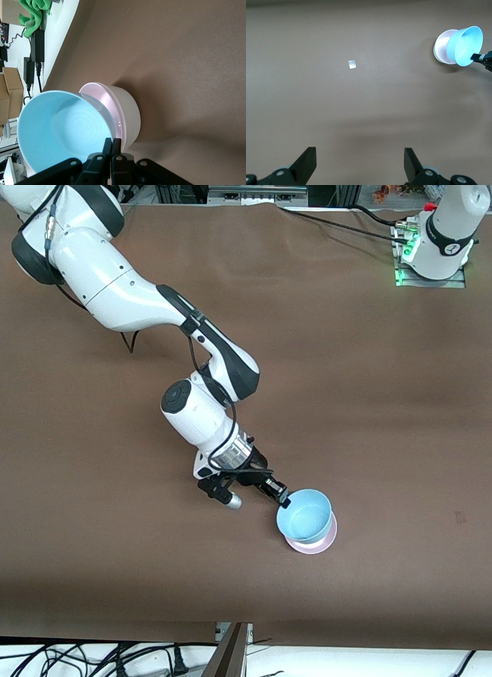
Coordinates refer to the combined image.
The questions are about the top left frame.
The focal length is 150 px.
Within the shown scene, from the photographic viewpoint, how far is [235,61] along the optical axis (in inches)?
5.46

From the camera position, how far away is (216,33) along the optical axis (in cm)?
14.7

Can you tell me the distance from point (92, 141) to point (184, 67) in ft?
0.494

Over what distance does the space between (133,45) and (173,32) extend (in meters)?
0.064

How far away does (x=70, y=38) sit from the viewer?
0.367 meters

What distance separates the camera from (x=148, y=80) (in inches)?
8.36

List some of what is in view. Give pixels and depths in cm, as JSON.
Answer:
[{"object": "white bowl", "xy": [128, 111], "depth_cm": 20.0}, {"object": "cardboard boxes", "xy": [9, 92], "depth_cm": 82.2}]

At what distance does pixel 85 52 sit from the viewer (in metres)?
0.326

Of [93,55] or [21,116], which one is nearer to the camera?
[21,116]

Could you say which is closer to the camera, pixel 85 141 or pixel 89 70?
pixel 85 141

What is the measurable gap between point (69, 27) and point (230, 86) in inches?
14.51

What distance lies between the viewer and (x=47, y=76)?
52.9 centimetres

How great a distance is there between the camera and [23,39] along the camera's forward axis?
72.0cm

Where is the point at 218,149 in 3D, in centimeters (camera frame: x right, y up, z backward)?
(10.0, -6.0, -15.7)

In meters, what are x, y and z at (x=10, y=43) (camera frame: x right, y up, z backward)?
(-0.753, 0.329, -0.978)

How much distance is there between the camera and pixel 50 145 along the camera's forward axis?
196 mm

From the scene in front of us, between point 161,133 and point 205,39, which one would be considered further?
point 161,133

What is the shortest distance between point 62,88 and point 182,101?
0.362 meters
